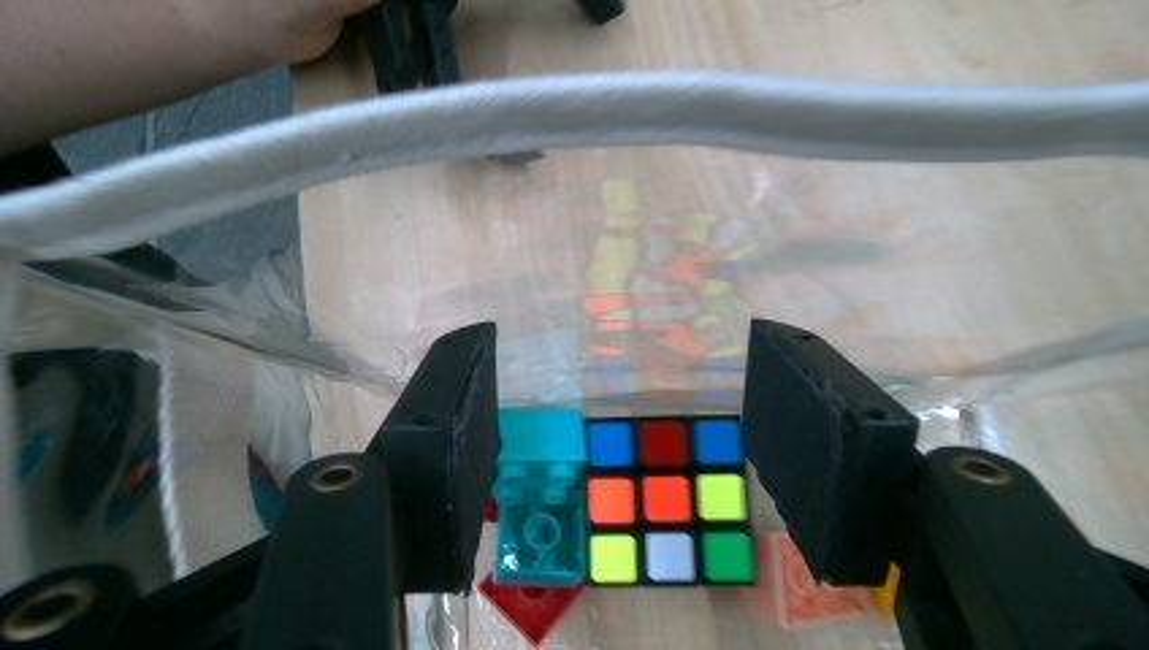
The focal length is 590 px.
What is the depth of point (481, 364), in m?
0.090
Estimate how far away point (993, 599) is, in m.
0.051
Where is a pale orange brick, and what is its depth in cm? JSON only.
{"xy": [792, 597], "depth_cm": 21.0}
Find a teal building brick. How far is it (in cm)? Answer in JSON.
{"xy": [540, 510], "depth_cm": 21.0}
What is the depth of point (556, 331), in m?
0.274
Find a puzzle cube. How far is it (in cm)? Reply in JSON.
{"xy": [665, 499], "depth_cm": 19.5}
